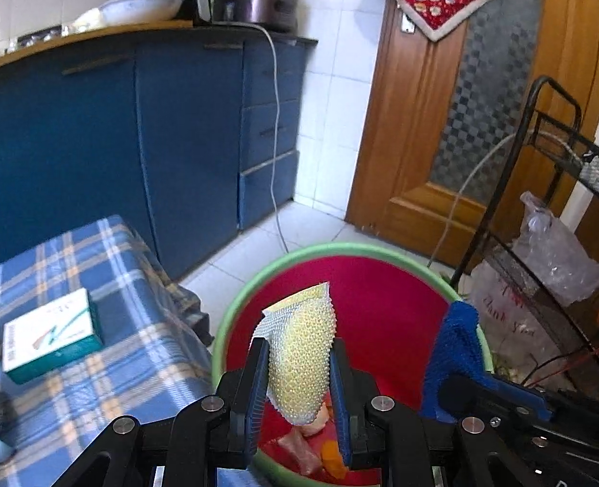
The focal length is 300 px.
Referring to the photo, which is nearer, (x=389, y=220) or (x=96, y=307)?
(x=96, y=307)

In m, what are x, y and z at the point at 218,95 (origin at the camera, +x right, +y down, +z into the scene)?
(-0.232, -0.436, 0.766)

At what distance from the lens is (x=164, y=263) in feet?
2.799

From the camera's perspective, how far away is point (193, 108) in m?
0.711

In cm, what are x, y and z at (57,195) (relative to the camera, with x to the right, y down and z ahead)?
(-49.7, -11.3, 45.7)

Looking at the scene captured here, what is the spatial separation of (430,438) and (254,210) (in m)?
1.171

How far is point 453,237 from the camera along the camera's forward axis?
1.075 metres

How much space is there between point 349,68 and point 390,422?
1.214 m

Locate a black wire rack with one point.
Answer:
(596, 229)

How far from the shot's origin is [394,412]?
6.9cm

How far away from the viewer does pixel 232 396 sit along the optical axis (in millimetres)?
81

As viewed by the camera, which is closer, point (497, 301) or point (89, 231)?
point (89, 231)

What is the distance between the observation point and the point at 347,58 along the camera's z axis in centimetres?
99.3

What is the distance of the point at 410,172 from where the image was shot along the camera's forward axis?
1.062 metres

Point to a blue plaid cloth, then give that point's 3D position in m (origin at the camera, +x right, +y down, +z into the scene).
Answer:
(81, 374), at (-0.153, 0.087, 0.150)

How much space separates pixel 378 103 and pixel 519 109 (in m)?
0.526

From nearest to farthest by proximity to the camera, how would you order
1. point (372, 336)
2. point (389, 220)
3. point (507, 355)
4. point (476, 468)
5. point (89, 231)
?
point (476, 468) < point (89, 231) < point (372, 336) < point (507, 355) < point (389, 220)

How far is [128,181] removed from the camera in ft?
2.041

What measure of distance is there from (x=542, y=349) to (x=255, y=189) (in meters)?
1.053
